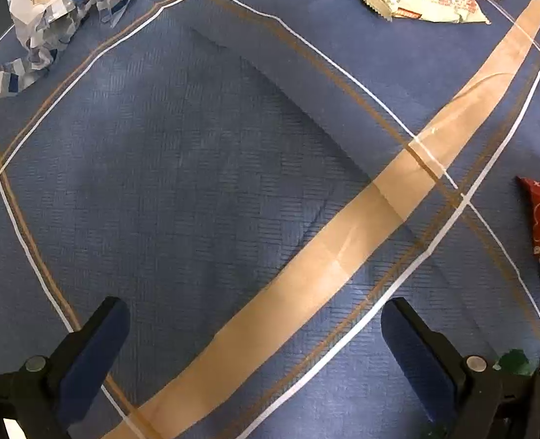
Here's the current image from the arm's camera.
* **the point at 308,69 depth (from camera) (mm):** 159
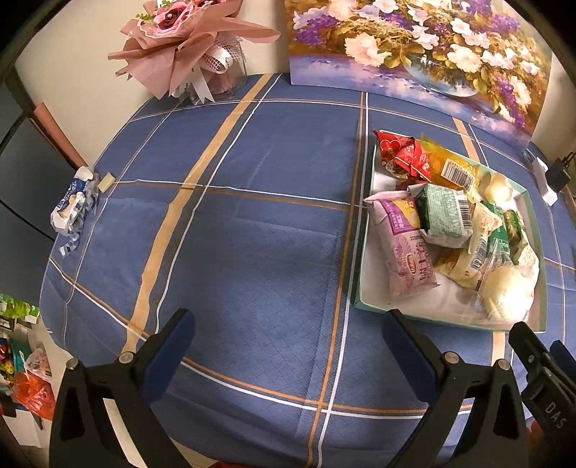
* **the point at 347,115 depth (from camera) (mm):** 316
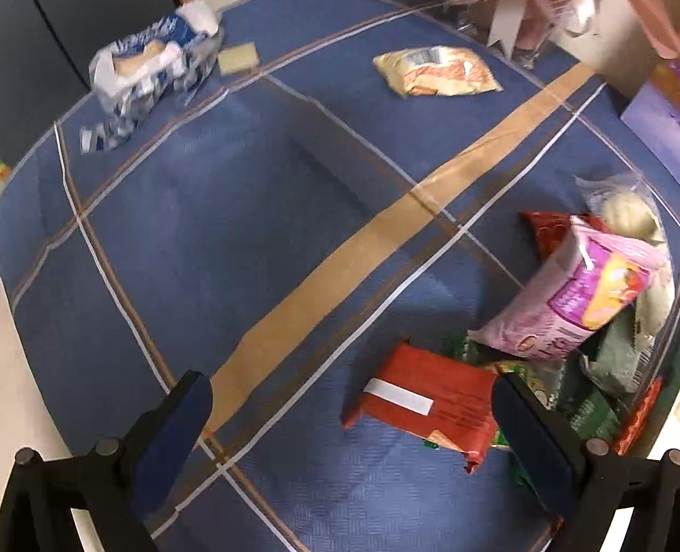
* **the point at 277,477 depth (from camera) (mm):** 166
